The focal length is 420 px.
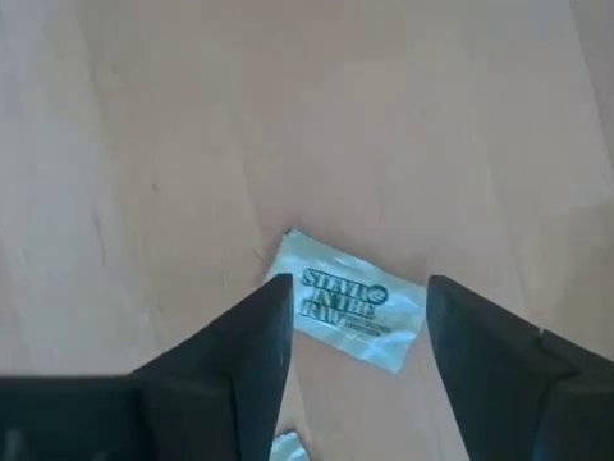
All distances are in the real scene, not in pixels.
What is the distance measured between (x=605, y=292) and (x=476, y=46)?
108 mm

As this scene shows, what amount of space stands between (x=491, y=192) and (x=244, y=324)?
0.121 meters

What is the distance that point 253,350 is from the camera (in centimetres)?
6.4

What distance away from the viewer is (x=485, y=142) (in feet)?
0.515

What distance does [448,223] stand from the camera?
15.7 centimetres

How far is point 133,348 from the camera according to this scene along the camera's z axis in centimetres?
15.5

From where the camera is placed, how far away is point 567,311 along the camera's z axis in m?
0.156

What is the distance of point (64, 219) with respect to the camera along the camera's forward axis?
156 mm

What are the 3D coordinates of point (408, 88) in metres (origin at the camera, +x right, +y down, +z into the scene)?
(0.039, -0.054, 0.157)

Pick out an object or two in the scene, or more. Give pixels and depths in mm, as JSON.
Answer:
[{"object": "table", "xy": [426, 115], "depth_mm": 157}, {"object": "Stevia sachet", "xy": [346, 300], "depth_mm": 155}]

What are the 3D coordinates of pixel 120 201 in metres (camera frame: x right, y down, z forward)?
(-0.070, -0.011, 0.157)

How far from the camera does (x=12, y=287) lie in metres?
0.156

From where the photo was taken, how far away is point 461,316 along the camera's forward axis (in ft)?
0.275

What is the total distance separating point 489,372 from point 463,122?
110mm

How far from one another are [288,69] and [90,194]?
0.088 metres
